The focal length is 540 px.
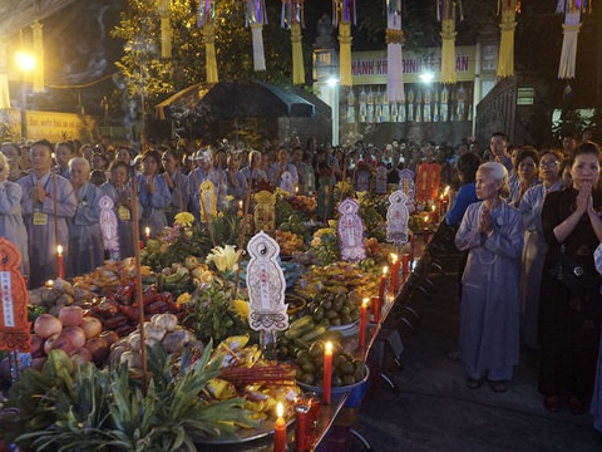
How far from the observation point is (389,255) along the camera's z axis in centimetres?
484

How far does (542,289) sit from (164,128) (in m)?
16.5

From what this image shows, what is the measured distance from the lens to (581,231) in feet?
13.6

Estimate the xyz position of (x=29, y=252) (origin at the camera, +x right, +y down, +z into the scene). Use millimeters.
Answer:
(-3045, 304, 6075)

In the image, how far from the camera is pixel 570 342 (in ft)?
14.2

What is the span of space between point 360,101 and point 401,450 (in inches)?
775

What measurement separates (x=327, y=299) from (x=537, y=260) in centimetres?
310

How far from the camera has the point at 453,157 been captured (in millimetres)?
15076

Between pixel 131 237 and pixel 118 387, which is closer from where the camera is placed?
pixel 118 387

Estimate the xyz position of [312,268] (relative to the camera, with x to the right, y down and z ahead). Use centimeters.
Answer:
(10, 34, 432)

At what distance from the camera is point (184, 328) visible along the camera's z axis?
290 cm

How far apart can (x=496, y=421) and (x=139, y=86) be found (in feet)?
42.3

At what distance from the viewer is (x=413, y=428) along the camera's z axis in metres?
4.26

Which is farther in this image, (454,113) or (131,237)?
(454,113)

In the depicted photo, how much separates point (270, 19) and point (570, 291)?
1367cm

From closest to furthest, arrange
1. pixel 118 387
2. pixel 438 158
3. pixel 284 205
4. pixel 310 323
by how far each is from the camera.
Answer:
pixel 118 387, pixel 310 323, pixel 284 205, pixel 438 158

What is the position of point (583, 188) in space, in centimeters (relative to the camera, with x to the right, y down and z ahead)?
(214, -28, 403)

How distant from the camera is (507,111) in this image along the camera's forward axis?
58.2 ft

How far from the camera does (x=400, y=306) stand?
6686 millimetres

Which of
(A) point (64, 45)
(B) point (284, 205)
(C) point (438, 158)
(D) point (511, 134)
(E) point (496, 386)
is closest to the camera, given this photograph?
(E) point (496, 386)

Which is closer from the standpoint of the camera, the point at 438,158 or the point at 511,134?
the point at 438,158

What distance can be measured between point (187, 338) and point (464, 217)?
3025 mm

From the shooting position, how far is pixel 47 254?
606cm
